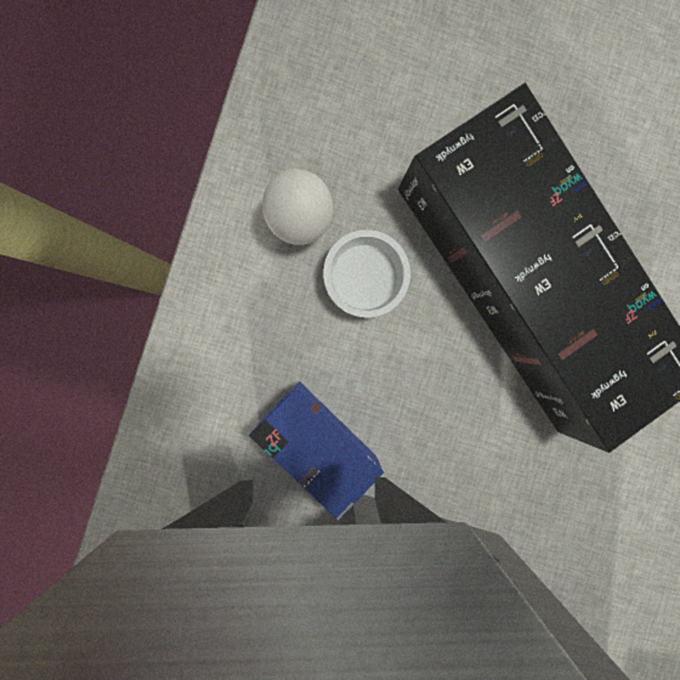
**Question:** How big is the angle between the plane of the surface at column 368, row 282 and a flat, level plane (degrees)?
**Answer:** 0°

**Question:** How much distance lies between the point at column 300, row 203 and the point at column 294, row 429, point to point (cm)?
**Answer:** 13cm

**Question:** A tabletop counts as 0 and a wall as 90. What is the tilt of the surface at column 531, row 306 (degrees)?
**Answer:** 0°

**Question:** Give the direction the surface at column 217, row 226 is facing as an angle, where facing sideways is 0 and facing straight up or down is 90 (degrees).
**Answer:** 90°

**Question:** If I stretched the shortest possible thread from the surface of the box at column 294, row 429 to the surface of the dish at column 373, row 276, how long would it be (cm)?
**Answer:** 6cm

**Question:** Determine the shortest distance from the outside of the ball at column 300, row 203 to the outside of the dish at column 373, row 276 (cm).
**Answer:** 1cm

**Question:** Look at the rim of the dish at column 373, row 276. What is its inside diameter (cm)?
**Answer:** 5cm

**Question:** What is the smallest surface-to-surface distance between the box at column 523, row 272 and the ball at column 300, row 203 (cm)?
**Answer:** 5cm

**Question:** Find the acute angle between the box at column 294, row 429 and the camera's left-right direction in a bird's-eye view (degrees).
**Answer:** 45°

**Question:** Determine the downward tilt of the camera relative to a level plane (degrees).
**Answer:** 87°

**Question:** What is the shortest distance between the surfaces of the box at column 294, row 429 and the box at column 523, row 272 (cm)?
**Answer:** 12cm

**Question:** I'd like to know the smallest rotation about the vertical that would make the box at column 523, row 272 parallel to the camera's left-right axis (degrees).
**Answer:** 56°

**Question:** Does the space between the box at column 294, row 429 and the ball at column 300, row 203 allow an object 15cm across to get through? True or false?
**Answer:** false

